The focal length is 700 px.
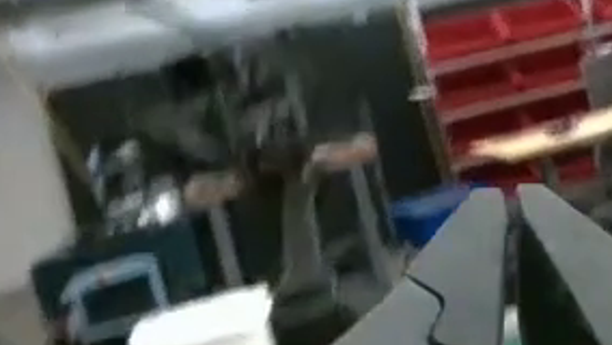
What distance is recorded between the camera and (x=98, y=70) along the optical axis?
456.4 cm

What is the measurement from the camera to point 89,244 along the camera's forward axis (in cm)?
260.8

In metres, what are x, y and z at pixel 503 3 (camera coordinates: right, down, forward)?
(1.186, -1.019, 4.017)

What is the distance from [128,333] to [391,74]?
208.3cm

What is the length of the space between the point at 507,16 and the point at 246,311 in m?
2.551

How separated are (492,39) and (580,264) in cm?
405.4

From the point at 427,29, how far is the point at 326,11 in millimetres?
719

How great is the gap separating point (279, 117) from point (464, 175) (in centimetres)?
324.5

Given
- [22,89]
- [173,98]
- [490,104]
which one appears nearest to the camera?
[173,98]

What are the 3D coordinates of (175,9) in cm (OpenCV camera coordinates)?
(-79.9, -102.8, 450.8)

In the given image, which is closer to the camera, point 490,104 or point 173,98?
point 173,98

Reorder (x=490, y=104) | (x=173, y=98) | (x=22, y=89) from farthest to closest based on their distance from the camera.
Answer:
(x=22, y=89) → (x=490, y=104) → (x=173, y=98)

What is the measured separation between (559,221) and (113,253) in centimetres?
261.3

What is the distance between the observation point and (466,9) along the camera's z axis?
398.7 centimetres

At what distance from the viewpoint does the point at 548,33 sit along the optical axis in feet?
12.807

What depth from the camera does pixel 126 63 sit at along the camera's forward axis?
4.554 metres

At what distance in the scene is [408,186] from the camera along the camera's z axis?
389.6 centimetres

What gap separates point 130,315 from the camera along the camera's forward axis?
2.557 meters

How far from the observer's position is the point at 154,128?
546 mm

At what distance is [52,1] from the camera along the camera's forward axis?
4.596 m

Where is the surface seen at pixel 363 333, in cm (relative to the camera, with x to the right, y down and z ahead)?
(0.5, 1.4, 6.3)

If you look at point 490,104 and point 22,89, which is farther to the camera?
point 22,89
